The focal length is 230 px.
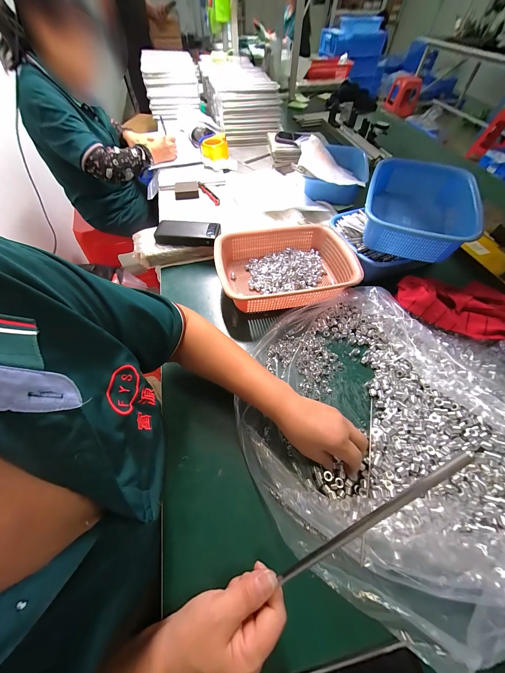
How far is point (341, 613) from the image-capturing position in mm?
281

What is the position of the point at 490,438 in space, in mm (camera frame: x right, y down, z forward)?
(340, 147, 325)

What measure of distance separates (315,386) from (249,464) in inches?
6.69

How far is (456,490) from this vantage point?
0.984 ft

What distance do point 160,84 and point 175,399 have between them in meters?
1.404

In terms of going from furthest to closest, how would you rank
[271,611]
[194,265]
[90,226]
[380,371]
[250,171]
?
1. [90,226]
2. [250,171]
3. [194,265]
4. [380,371]
5. [271,611]

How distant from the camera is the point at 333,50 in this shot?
1820 millimetres

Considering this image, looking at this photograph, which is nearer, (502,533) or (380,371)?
(502,533)

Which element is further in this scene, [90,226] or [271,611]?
[90,226]

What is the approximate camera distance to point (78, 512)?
0.559 ft

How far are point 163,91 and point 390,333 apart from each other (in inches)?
56.24

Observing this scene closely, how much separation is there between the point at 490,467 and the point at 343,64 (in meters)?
2.227

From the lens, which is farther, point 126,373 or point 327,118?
point 327,118

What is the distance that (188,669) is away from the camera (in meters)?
0.196

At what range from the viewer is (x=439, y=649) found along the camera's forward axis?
0.716 ft

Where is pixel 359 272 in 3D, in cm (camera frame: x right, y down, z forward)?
(21.6, -13.0, 46.0)

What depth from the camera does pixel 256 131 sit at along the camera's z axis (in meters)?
0.949

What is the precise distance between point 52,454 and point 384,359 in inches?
18.35

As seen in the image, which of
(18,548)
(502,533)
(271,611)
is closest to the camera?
(18,548)

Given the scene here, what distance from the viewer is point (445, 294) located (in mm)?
435

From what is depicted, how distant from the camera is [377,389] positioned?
0.398 m

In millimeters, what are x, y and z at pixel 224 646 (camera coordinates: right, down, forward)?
(-24, 270, 197)

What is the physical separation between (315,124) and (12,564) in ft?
5.248
